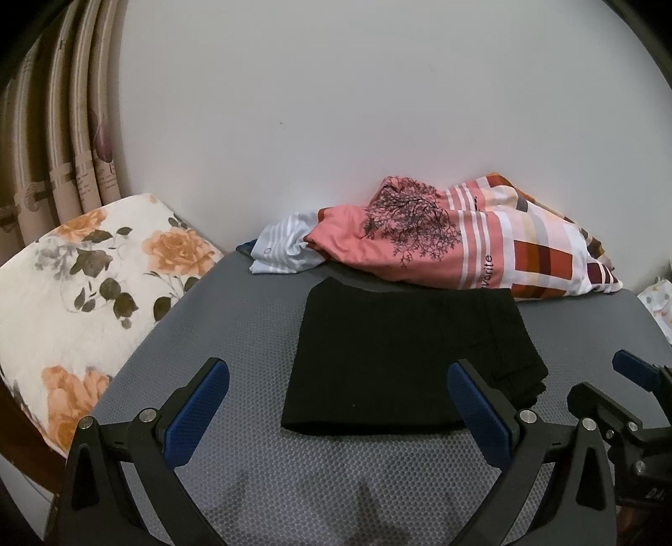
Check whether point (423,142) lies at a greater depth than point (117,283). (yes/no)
yes
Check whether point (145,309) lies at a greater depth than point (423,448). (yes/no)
yes
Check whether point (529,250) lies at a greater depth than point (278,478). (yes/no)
yes
